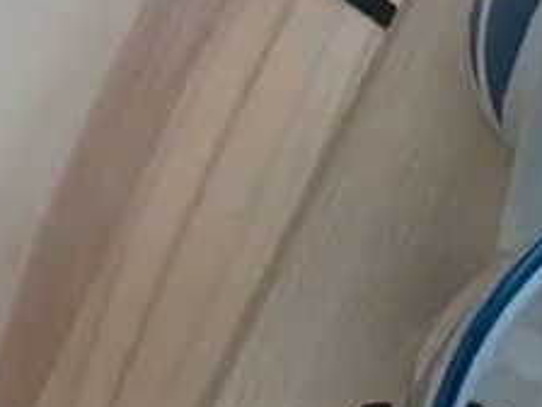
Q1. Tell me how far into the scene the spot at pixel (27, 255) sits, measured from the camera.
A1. 30.6 cm

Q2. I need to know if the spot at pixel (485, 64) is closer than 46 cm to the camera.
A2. yes

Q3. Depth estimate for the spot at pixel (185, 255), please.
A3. 32.4 cm

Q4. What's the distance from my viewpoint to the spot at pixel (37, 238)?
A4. 30.8 cm

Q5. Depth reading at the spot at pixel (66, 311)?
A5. 30.8 cm

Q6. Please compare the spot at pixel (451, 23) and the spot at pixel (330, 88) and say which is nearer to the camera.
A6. the spot at pixel (451, 23)

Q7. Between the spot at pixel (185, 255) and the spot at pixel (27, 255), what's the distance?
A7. 6.0 cm

